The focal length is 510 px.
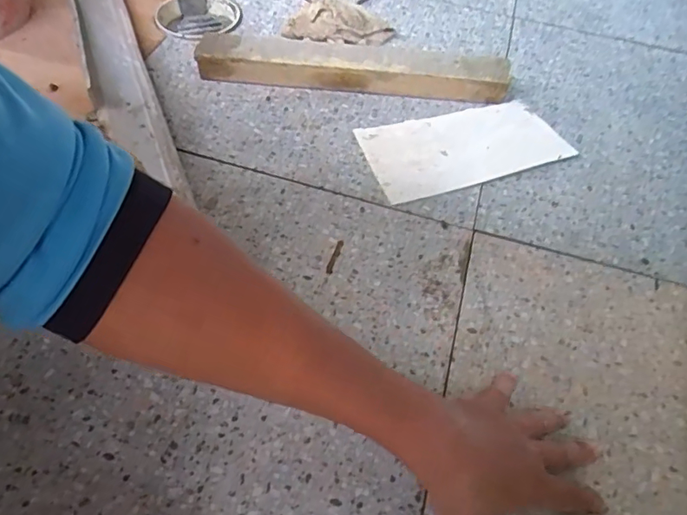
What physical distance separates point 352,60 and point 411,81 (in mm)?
85

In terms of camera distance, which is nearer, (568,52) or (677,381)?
(677,381)

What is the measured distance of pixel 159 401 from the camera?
437 millimetres

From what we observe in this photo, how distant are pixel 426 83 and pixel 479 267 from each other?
0.952 ft

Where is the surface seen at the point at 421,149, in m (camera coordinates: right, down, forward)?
(0.098, -0.136, 0.643)

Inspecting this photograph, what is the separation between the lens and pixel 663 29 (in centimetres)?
90.2

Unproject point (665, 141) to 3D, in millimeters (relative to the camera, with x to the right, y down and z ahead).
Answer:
(441, -159, 705)

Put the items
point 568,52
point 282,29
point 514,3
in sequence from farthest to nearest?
1. point 514,3
2. point 568,52
3. point 282,29

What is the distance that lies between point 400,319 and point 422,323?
0.072 feet

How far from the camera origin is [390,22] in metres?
0.817

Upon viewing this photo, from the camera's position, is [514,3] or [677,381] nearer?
[677,381]

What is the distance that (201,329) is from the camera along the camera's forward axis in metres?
0.257

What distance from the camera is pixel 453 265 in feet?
1.796

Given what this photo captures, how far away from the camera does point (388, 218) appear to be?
22.79 inches

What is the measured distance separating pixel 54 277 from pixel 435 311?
36.4cm

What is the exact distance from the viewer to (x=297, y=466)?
0.416 m

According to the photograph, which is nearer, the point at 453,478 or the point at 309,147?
the point at 453,478

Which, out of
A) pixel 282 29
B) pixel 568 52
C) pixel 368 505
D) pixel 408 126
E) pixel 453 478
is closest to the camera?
pixel 453 478

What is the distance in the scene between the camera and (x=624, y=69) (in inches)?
31.81

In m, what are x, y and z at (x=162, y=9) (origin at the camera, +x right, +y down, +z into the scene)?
(-0.292, -0.400, 0.814)

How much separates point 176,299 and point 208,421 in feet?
0.716

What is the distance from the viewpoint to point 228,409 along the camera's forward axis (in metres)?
0.437

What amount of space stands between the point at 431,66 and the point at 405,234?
0.922 feet
